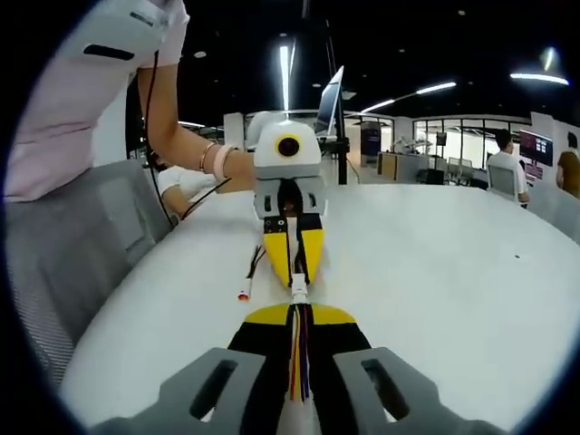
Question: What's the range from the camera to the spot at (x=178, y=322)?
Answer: around 130 millimeters

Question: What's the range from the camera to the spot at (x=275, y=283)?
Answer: around 186 millimeters

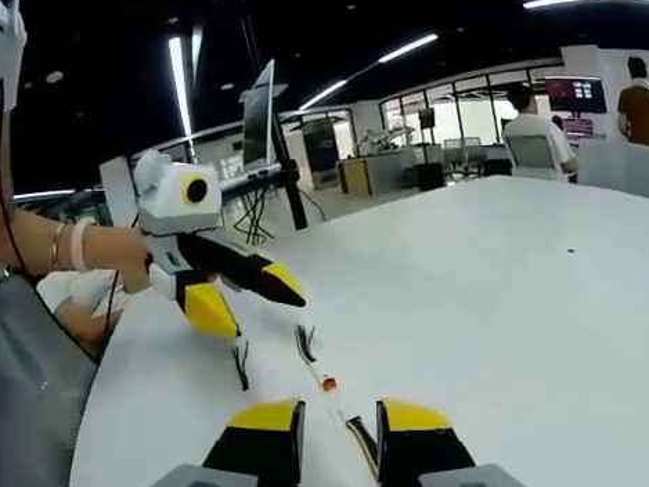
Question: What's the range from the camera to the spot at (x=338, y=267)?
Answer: around 408 millimeters

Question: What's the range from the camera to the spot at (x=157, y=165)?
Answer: around 241 millimeters

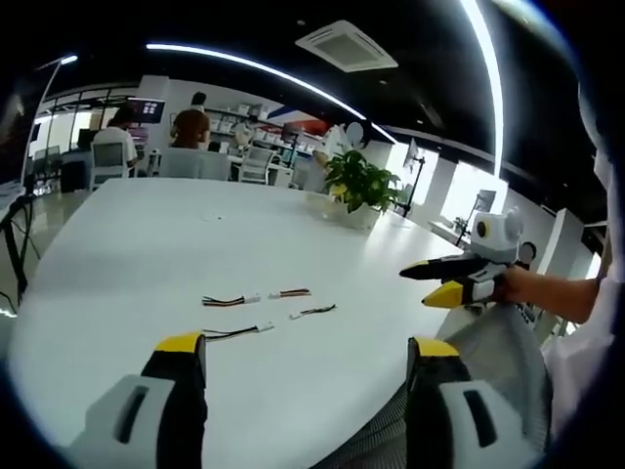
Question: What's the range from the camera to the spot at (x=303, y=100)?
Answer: around 4896 millimeters

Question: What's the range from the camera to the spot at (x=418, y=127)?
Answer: around 4118 millimeters

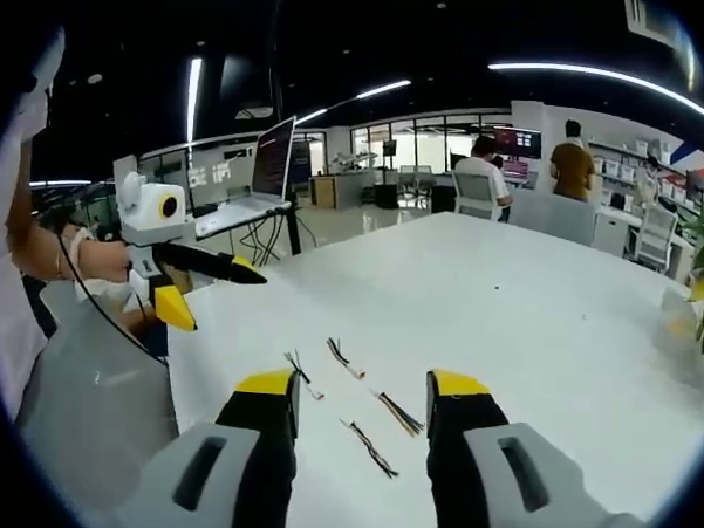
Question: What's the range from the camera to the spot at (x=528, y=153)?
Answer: around 2187 millimeters

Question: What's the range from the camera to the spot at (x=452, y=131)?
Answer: around 4711 millimeters

